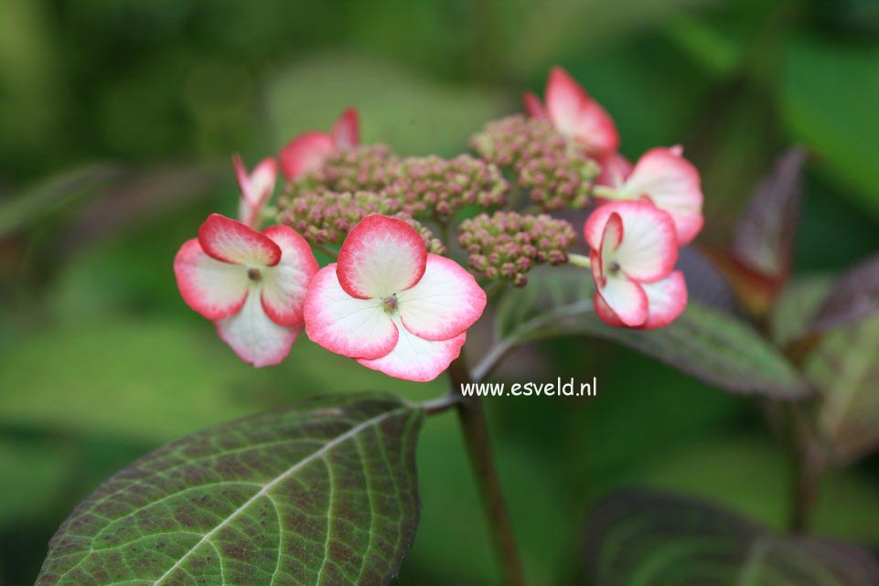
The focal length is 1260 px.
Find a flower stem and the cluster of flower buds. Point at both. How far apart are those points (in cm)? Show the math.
Flower stem: at (486, 474), depth: about 25.3 cm
Cluster of flower buds: at (344, 215), depth: about 23.8 cm
Difference across the image: about 5.8 cm
Depth difference = 25.3 - 23.8 = 1.5 cm
Straight-line distance = sqrt(difference across the image^2 + depth difference^2) = sqrt(5.8^2 + 1.5^2) = 6.0 cm
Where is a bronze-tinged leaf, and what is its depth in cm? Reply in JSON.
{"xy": [772, 219], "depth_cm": 30.7}
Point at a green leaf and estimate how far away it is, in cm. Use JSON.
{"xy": [672, 343], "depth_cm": 26.5}
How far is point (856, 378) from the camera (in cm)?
31.6
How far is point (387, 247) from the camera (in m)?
0.22
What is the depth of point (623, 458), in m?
0.40
